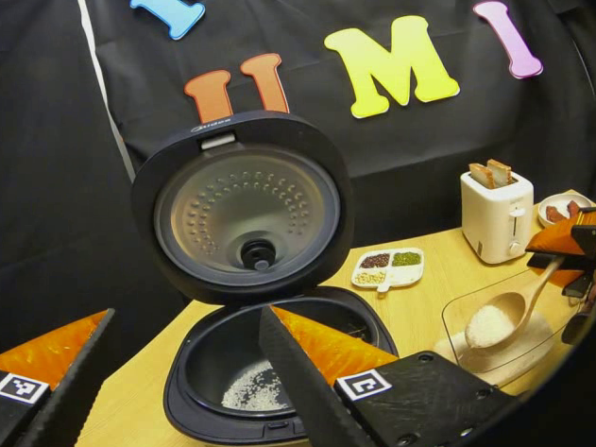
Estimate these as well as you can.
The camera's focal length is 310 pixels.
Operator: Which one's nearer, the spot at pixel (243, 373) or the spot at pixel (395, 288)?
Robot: spot at pixel (243, 373)
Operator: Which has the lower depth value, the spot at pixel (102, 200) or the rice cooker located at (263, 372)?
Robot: rice cooker located at (263, 372)
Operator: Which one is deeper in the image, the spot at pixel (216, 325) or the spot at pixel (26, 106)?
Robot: spot at pixel (26, 106)
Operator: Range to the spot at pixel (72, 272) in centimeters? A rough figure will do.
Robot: 73
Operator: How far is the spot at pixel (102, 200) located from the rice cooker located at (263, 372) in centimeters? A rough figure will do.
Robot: 82
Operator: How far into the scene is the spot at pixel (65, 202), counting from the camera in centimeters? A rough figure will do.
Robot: 70
